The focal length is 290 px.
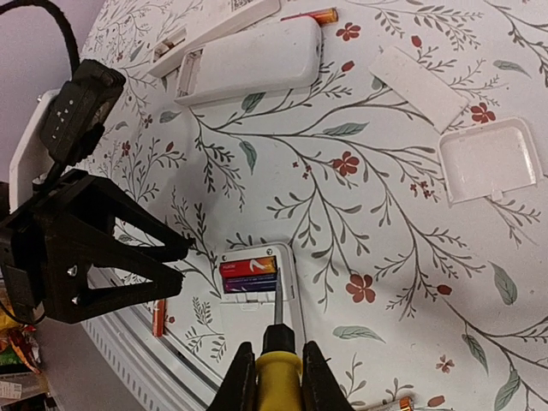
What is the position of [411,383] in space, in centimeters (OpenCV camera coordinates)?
(7.9, 10.5, 13.7)

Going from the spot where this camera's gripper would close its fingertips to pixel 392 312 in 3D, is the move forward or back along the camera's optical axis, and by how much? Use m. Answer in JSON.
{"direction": "forward", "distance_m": 0.055}

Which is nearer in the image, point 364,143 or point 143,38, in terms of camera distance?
point 364,143

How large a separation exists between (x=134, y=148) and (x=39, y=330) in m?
0.54

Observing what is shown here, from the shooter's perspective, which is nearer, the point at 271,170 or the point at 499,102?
the point at 499,102

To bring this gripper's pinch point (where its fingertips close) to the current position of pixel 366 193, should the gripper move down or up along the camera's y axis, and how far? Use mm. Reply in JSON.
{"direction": "up", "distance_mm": 59}

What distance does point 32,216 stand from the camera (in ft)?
0.38

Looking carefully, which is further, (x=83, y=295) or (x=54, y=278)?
(x=83, y=295)

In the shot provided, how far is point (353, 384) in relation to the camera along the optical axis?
0.504 feet

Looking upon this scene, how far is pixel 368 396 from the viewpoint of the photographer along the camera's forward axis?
14.8 cm

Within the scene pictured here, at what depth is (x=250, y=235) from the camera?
200 mm

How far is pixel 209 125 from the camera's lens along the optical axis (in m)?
0.23

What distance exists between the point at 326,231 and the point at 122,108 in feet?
0.94

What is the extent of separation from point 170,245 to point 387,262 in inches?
5.43

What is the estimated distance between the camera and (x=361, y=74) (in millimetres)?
169

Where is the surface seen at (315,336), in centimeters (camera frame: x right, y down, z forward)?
(2.5, 8.3, 16.9)

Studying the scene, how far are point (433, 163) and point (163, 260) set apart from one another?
0.18 m

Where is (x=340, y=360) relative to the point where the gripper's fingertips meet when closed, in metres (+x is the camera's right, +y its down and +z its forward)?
(0.038, 0.044, 0.066)

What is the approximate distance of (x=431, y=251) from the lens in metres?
0.14

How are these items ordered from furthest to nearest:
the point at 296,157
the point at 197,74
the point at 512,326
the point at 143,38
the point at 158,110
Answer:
the point at 143,38 > the point at 158,110 > the point at 197,74 > the point at 296,157 > the point at 512,326

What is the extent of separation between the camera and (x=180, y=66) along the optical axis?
0.26 meters

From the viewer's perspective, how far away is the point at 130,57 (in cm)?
32.1

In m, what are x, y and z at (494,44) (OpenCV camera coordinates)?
(0.133, -0.098, 0.125)

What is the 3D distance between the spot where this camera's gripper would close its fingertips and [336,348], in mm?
85

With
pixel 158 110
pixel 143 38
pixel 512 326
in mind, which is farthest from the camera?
pixel 143 38

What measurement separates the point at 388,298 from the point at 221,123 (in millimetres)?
173

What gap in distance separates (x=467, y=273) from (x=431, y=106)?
94 millimetres
